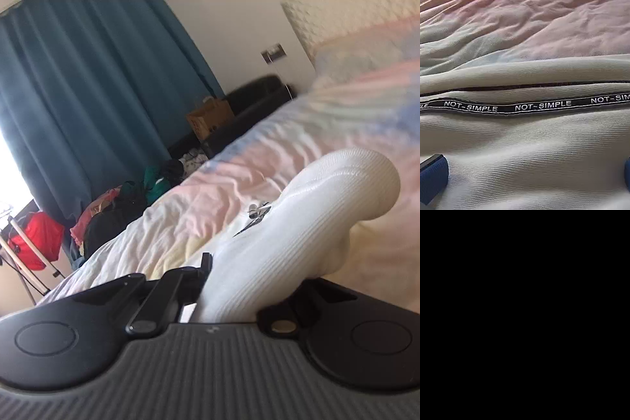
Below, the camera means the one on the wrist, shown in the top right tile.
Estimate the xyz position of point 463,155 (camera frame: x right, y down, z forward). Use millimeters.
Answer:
(-40, 33, 174)

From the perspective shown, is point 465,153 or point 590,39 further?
point 590,39

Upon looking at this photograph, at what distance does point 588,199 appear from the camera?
0.442 ft

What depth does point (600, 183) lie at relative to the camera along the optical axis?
0.141 meters

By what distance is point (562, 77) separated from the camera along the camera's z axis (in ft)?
0.702

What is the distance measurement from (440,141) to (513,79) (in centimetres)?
7.6

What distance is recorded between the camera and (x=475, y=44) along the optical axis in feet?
1.193

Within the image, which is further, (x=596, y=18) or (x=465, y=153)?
(x=596, y=18)

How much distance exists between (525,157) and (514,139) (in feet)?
0.086

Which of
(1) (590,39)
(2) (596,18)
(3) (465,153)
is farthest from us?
(2) (596,18)

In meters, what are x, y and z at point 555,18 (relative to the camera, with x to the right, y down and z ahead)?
(0.046, -0.133, 0.407)

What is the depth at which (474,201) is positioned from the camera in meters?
0.138

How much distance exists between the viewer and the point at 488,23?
41.2 cm

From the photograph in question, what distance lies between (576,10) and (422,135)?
0.326 metres

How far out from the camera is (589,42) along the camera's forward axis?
0.320 meters

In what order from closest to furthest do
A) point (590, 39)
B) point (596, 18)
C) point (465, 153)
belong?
point (465, 153) < point (590, 39) < point (596, 18)

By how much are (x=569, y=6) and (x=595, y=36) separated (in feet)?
0.409

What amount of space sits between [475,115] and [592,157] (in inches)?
3.53

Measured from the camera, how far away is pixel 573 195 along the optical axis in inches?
5.41

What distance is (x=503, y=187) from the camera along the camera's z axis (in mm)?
142

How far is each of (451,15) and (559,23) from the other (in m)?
0.203

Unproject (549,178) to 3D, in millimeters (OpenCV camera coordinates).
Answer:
(13, 40, 144)
